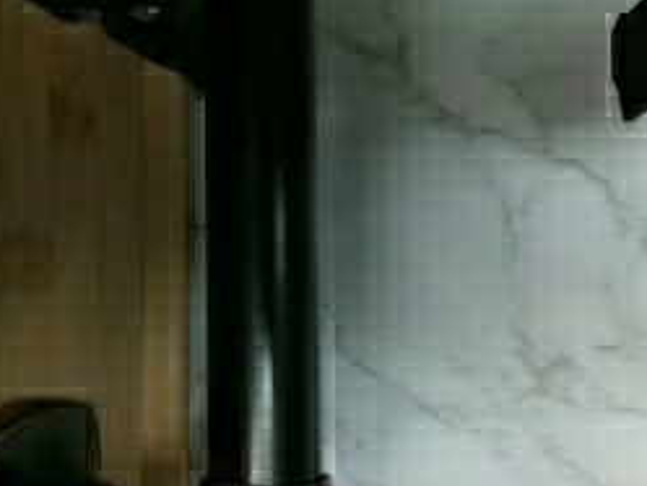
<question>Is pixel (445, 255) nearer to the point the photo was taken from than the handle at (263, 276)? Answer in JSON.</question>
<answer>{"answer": false}</answer>
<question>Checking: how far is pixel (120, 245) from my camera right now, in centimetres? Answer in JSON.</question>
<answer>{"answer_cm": 20.2}</answer>
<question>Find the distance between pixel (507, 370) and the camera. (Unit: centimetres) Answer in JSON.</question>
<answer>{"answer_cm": 22.4}</answer>
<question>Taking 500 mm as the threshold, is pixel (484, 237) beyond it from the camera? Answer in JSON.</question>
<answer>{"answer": false}</answer>
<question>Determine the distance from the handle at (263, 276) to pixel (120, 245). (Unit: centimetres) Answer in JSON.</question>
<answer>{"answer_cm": 6.9}</answer>
